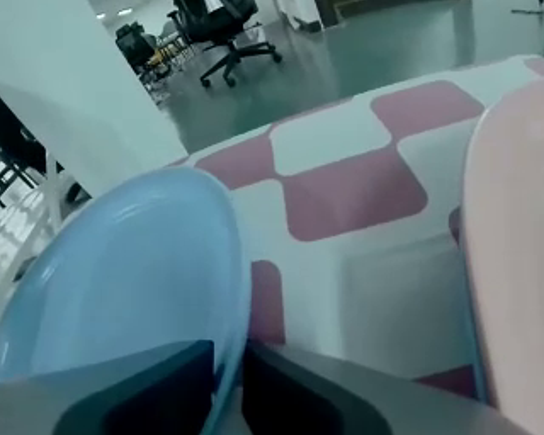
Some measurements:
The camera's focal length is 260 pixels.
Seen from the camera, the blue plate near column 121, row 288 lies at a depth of 15.7 centimetres.
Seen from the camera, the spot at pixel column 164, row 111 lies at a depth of 198.7 centimetres.
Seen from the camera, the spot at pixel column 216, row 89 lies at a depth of 179.0 centimetres.
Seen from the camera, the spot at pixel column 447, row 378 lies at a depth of 8.3 centimetres.
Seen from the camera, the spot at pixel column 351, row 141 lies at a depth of 19.4 centimetres.
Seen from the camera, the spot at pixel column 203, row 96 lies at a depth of 180.8 centimetres.
